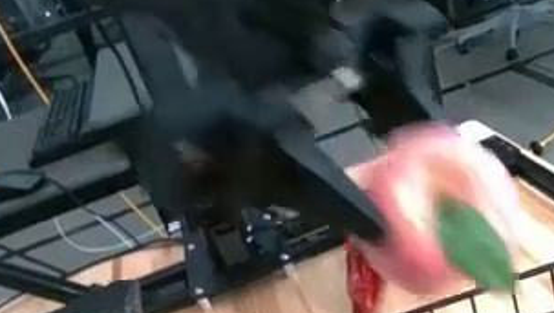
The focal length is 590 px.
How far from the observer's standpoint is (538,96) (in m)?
2.867

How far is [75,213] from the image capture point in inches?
110.38

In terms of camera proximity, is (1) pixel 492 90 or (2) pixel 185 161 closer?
(2) pixel 185 161

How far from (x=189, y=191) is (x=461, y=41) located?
3.627m

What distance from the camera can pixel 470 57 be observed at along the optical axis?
11.692 feet

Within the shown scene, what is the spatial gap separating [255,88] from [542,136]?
8.283 feet

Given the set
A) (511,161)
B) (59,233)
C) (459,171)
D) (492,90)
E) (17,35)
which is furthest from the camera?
(17,35)

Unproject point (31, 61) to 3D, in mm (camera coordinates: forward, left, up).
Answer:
(3590, 1432, 553)

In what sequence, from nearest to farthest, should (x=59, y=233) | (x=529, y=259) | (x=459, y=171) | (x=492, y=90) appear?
1. (x=459, y=171)
2. (x=529, y=259)
3. (x=59, y=233)
4. (x=492, y=90)

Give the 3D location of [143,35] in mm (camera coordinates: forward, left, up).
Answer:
(605, 131, 119)

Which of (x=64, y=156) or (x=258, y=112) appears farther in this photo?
(x=64, y=156)

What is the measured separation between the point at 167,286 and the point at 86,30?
3.175 m

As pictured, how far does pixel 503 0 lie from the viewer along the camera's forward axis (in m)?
3.619

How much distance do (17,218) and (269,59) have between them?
2.746 ft

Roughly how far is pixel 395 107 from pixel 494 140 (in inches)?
21.32

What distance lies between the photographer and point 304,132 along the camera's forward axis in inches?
10.29

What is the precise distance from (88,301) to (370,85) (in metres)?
0.216

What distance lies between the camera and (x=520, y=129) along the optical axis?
8.608 ft

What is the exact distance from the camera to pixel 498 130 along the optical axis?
2690 mm

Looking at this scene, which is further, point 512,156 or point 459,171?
point 512,156

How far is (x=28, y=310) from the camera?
77.3 cm

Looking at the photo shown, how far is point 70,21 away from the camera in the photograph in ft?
11.690

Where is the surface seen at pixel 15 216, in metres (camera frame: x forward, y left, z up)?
(0.981, 0.425, -0.100)
